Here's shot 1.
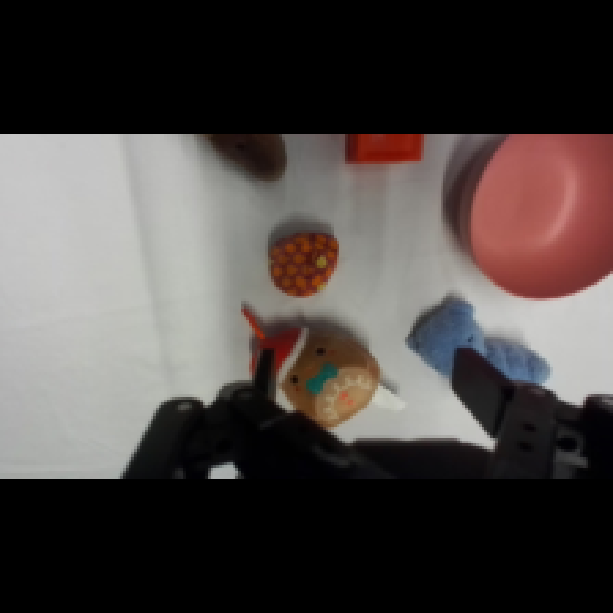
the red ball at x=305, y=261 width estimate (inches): 2.5
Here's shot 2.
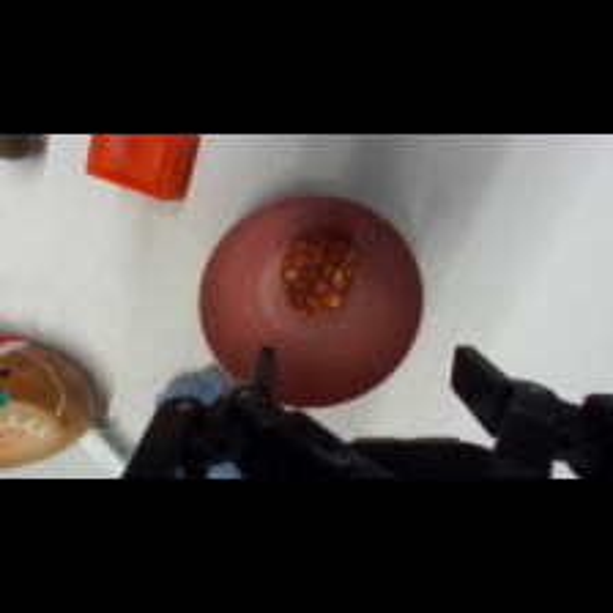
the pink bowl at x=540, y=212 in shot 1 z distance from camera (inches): 13.7
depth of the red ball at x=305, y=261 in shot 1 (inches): 12.2
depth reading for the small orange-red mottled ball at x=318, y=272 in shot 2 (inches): 11.1
